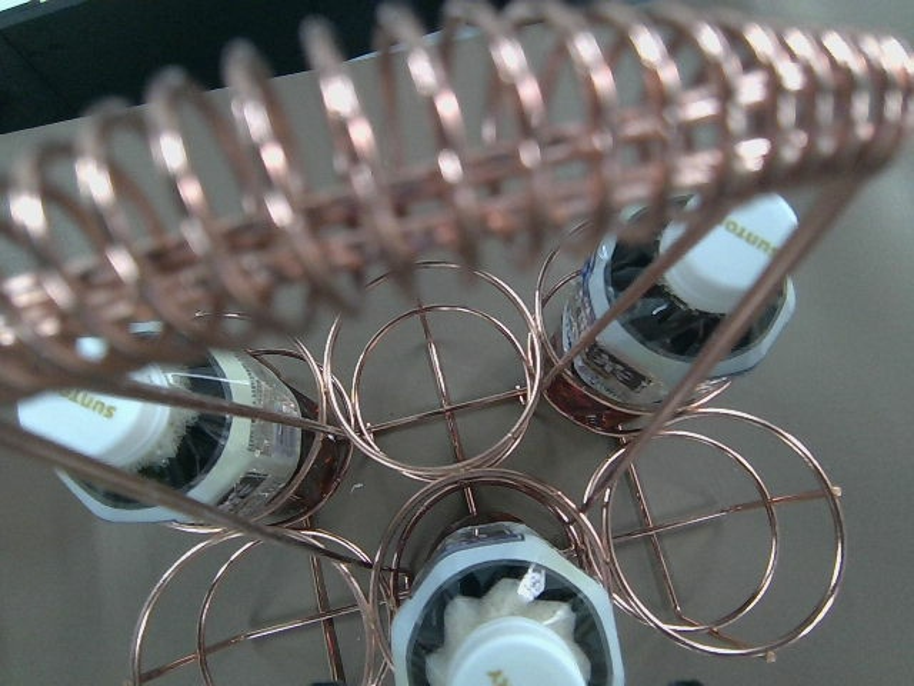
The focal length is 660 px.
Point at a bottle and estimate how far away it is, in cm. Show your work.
Position in the image: (500, 610)
Edges: (403, 603), (610, 603)
Apparent size = 610 - 403 = 207 px
Actual size ~ 5.8 cm
Depth = focal length * actual size / apparent size = 660 * 5.8 / 207 = 18.5 cm
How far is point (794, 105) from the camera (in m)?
0.078
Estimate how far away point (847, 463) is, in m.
0.359
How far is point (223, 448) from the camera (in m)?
0.203
